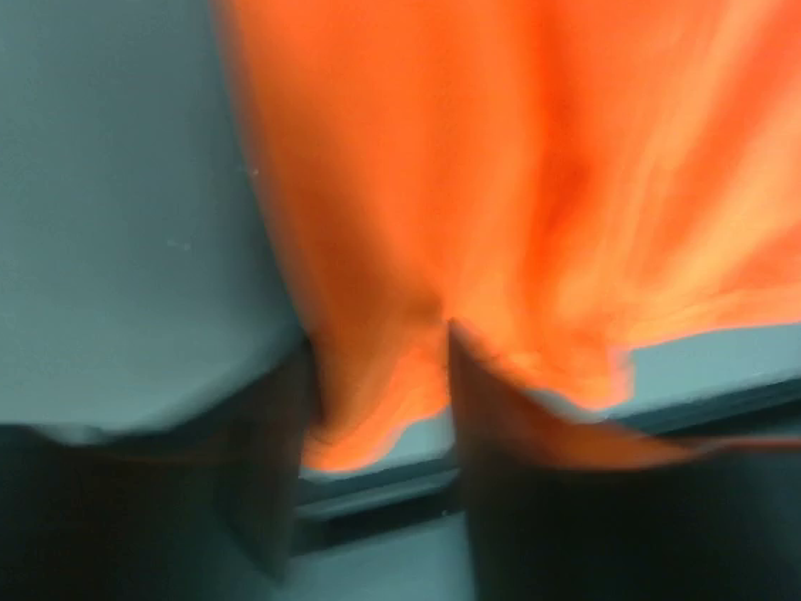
tool tip to the orange cloth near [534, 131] - 66 mm.
